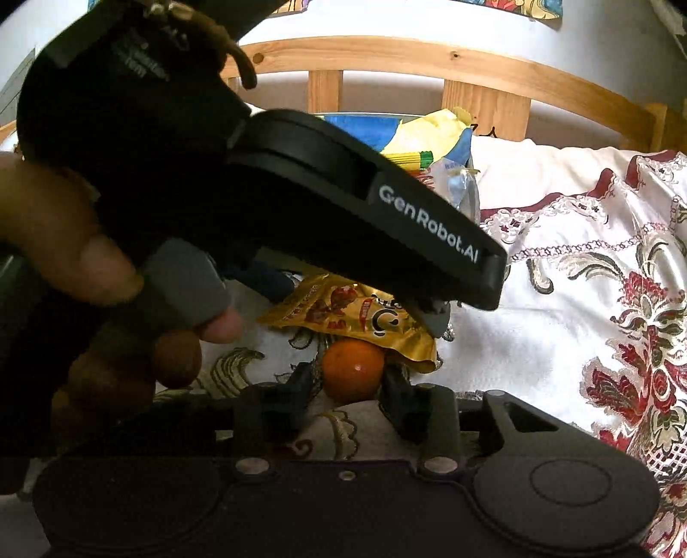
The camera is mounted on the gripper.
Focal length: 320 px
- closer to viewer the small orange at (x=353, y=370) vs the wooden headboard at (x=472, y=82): The small orange
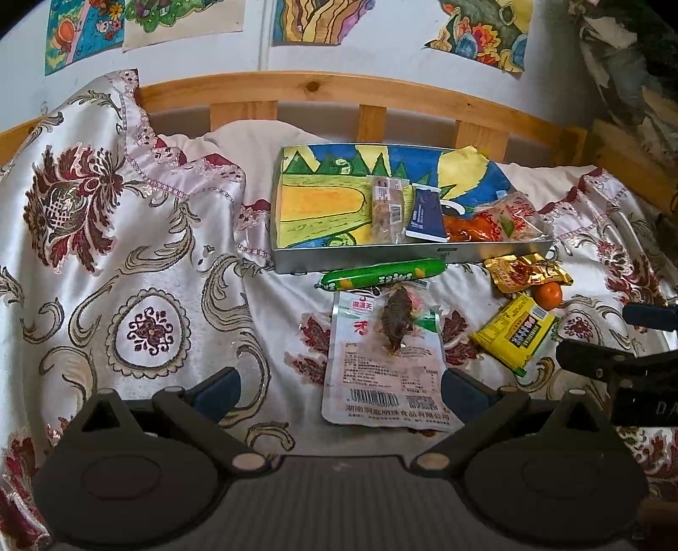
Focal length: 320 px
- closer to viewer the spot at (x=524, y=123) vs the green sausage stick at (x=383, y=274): The green sausage stick at (x=383, y=274)
